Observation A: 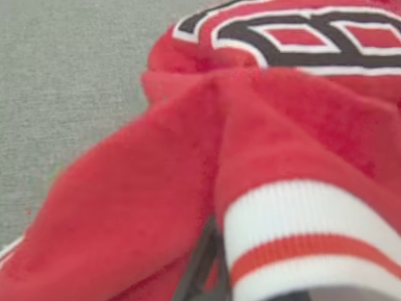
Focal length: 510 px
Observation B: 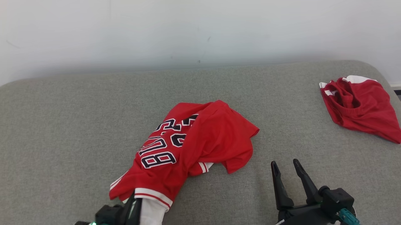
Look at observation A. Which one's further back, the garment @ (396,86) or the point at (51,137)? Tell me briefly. That would be the point at (51,137).
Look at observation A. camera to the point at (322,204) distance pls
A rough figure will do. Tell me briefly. Close to 0.09 m.
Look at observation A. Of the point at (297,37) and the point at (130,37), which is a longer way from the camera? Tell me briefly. Probably the point at (130,37).
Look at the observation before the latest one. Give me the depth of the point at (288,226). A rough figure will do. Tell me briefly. The depth is 0.08 m.
